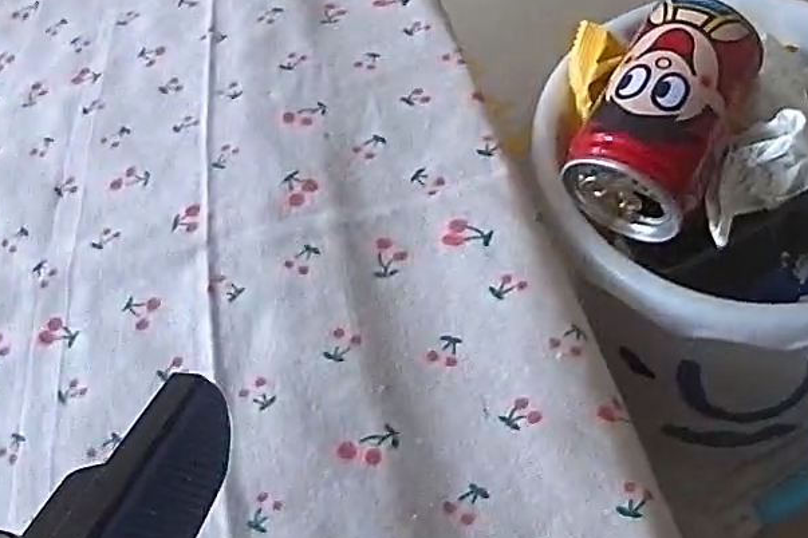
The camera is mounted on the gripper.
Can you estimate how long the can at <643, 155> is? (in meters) 0.099
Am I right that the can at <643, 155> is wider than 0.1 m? no
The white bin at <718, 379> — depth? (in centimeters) 32.2
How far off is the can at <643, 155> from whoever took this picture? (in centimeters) 28.1
